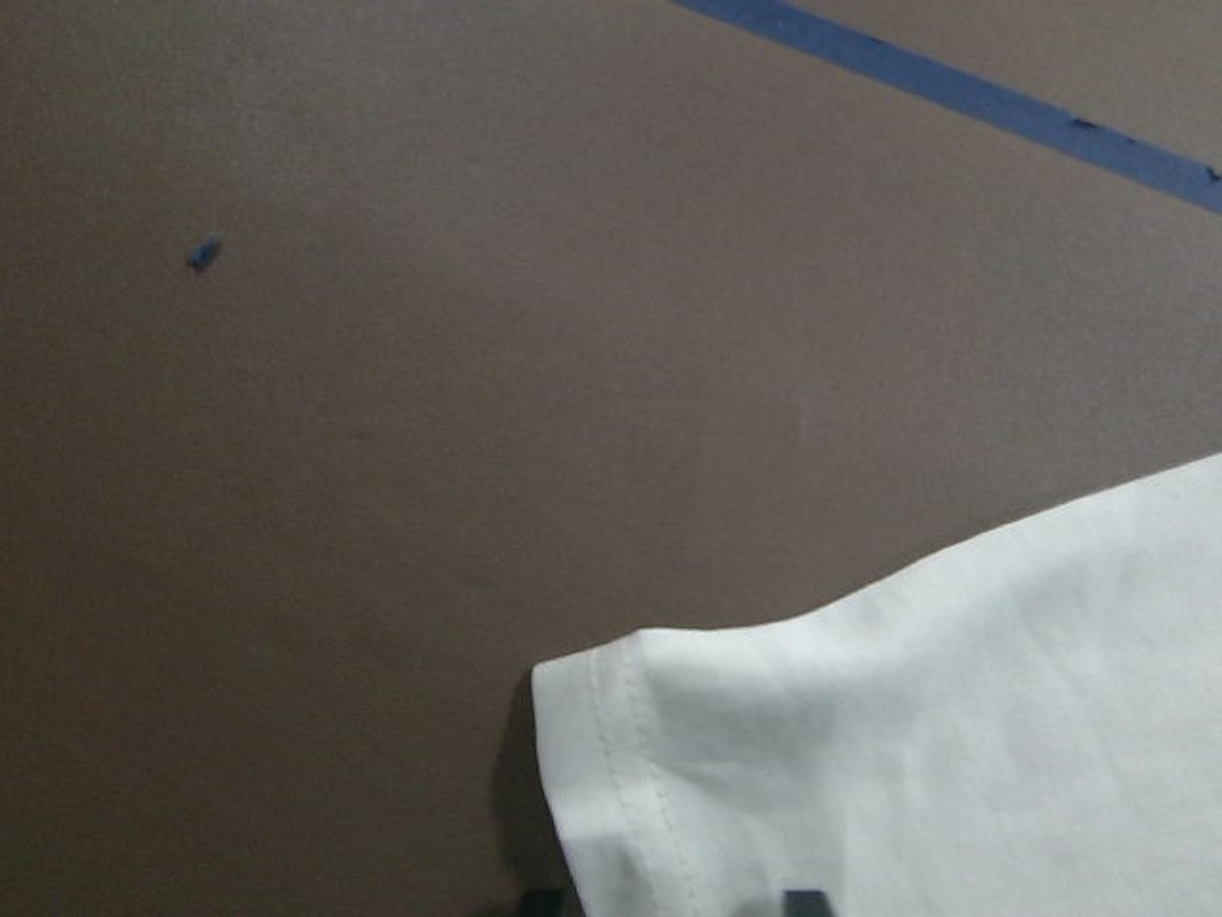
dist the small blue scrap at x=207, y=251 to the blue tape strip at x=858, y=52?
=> around 14.4 centimeters
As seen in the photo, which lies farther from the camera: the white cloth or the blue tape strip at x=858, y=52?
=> the blue tape strip
